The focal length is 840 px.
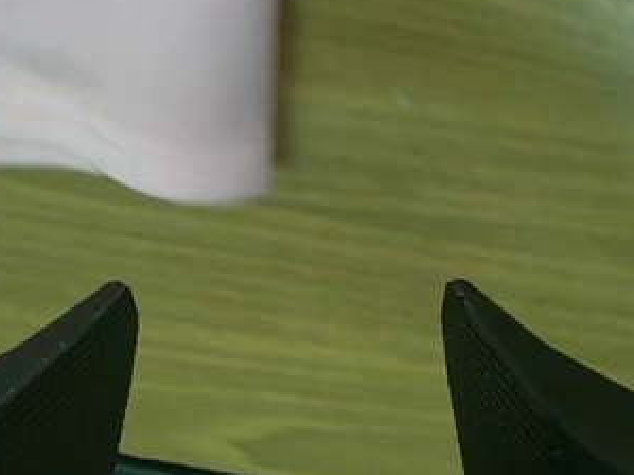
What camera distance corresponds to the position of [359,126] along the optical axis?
0.202 m

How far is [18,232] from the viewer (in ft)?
0.767

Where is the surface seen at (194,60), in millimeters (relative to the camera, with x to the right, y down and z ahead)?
(-29, -42, 194)

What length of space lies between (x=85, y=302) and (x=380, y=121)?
0.300 feet

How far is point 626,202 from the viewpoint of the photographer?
205 millimetres

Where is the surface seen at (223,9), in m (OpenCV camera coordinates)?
(-0.021, -0.052, 0.187)

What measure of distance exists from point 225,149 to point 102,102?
3.3 cm

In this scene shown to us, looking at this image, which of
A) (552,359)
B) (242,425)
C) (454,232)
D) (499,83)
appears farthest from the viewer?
(242,425)

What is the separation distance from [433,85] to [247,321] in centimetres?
9.0

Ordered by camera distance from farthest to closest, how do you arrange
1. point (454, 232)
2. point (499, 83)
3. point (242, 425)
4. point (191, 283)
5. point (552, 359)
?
1. point (242, 425)
2. point (191, 283)
3. point (454, 232)
4. point (499, 83)
5. point (552, 359)

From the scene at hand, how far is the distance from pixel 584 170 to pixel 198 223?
100mm

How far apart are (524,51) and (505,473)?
0.369 feet

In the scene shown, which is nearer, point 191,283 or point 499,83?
point 499,83

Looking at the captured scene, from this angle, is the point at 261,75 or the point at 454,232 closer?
the point at 261,75

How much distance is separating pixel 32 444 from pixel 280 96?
0.120 metres

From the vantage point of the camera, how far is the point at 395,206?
0.702ft

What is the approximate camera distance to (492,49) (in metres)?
0.187

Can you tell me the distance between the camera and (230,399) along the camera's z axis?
26.2 cm

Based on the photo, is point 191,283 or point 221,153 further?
point 191,283

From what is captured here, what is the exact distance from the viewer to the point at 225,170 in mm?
205

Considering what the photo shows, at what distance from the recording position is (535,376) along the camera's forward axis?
99 millimetres

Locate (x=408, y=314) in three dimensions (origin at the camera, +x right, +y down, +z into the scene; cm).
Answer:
(2.5, 2.1, 23.4)

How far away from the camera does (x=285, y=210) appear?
8.62 inches
